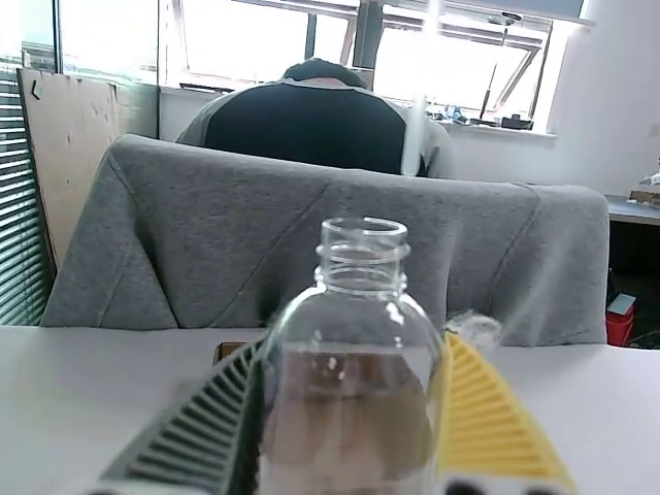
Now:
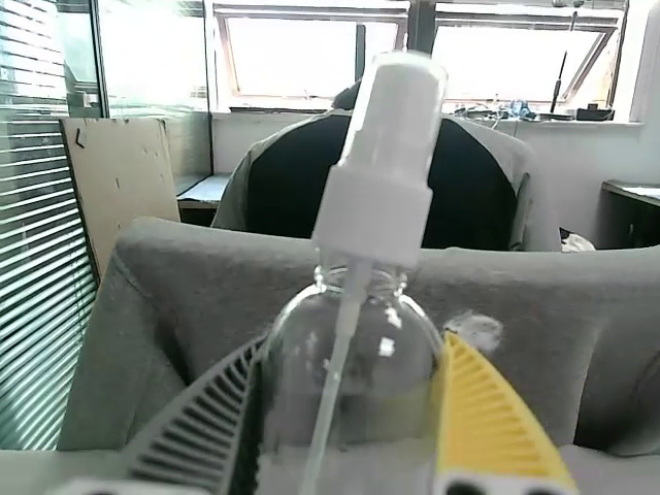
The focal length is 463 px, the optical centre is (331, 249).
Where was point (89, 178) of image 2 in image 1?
[42, 130]
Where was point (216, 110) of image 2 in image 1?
[164, 85]
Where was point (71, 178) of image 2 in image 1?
[25, 128]
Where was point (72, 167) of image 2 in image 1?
[27, 117]
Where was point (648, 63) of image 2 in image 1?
[564, 80]
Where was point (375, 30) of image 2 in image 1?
[326, 24]
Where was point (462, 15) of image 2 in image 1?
[407, 20]
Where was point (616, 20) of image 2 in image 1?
[540, 41]
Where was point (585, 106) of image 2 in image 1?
[509, 116]
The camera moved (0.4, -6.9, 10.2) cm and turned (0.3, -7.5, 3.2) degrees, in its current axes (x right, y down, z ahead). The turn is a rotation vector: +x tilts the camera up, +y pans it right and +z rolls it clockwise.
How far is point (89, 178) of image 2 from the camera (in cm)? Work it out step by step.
Same point in image 1: (42, 130)
Lens distortion: small
Corrected for the turn = (42, 130) rotated by (-0.3, 7.5, -3.2) degrees = (115, 154)
Disparity in x = 115 - 89 = 26 px
Pixels from centre = 115 - 331 = -216 px
Depth = (focal length * move right - pixels from centre * move ahead) / disparity = (463 * 0.4 - (-216) * 10.2) / 26 = (185.2 - (-2203.2)) / 26 = 2388.4 / 26 = 91.9 cm
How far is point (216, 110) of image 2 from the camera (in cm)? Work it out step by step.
Same point in image 1: (164, 85)
Lens distortion: small
Corrected for the turn = (164, 85) rotated by (-0.3, 7.5, -3.2) degrees = (222, 101)
Disparity in y = 101 - 110 = -9 px, too small to triangulate
Depth by eye ~ 181.1 cm
